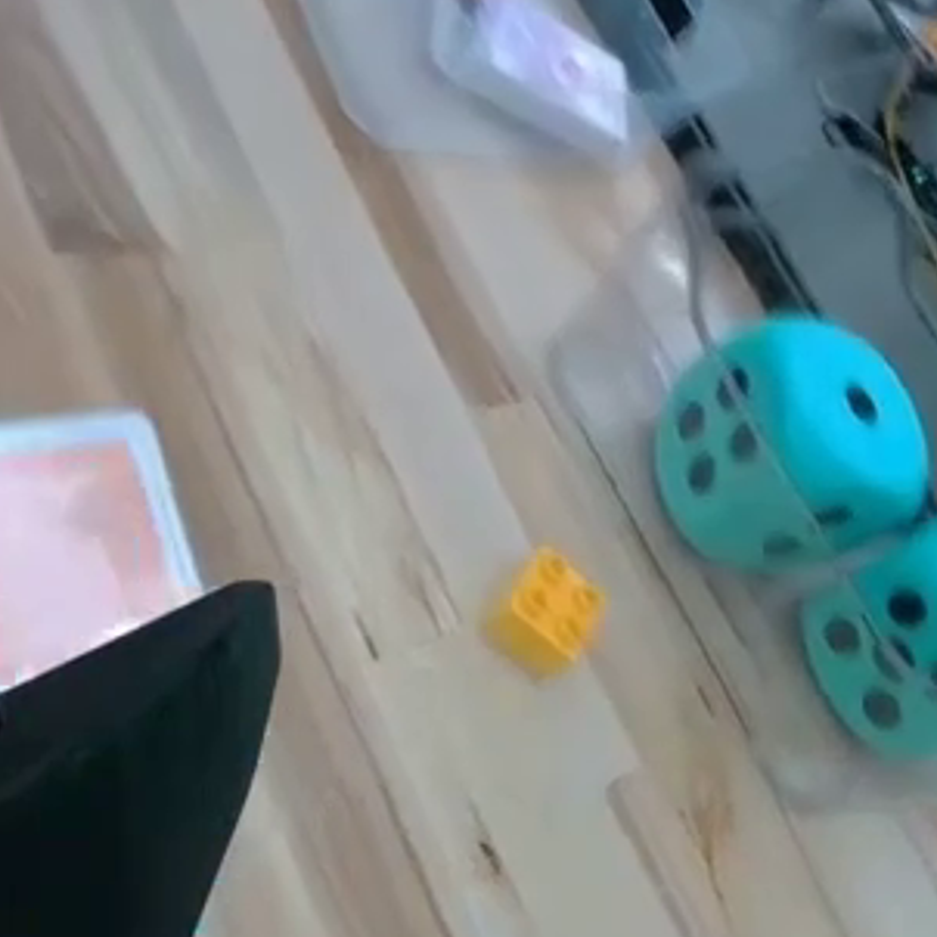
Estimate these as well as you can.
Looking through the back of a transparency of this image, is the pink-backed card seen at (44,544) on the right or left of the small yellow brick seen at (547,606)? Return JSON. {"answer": "right"}
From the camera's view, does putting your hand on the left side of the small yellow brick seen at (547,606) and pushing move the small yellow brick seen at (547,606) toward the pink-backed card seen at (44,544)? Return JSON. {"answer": "no"}
